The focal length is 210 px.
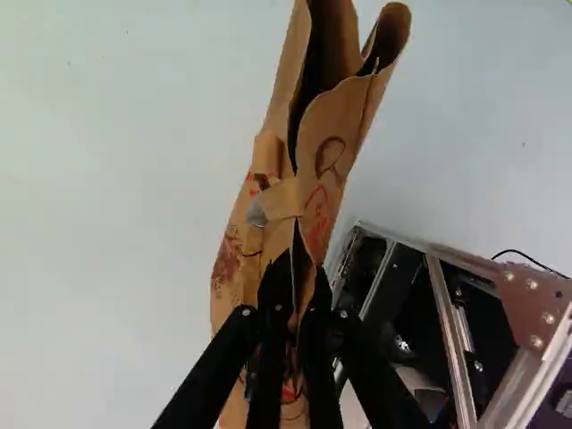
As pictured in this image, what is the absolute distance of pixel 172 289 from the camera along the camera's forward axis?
713mm

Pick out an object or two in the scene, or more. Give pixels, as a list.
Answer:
- bag [332,152]

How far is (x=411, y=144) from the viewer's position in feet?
2.200

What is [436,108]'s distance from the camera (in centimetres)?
65.9

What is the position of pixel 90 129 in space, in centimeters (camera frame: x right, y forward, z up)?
(-61.5, 63.2, 28.9)

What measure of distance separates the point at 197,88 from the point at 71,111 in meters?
0.391

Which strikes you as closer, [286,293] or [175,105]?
[286,293]

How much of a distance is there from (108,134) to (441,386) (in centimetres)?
98.1

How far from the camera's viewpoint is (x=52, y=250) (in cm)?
66.8

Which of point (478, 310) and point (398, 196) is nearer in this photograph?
point (478, 310)

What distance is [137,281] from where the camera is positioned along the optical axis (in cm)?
70.1

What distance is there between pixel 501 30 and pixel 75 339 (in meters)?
1.746

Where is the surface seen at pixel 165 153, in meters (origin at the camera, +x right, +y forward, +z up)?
(-0.394, 0.656, 0.218)

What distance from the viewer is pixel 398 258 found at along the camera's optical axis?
376mm

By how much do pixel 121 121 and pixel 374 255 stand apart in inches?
33.04

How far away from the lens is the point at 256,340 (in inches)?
4.78

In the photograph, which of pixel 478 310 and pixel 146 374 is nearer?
pixel 478 310

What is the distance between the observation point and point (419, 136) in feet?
2.193
